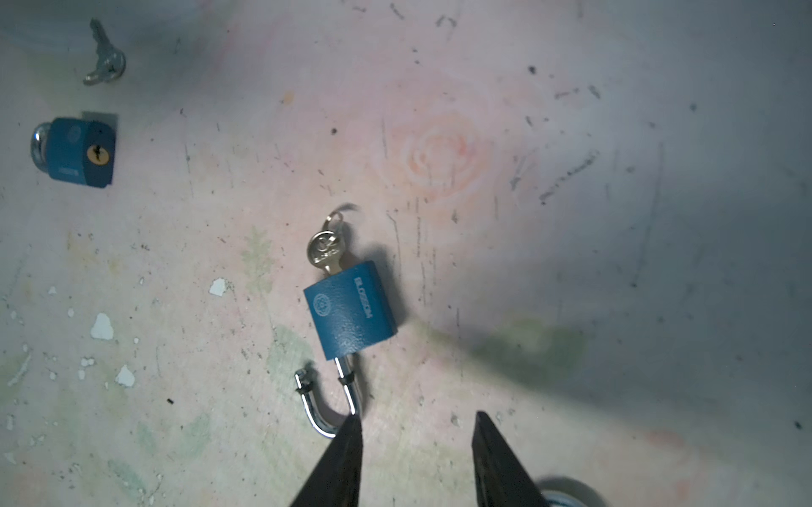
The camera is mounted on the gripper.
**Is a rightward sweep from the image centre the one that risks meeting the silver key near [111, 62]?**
No.

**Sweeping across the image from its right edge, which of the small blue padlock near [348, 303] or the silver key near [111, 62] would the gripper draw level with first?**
The small blue padlock.

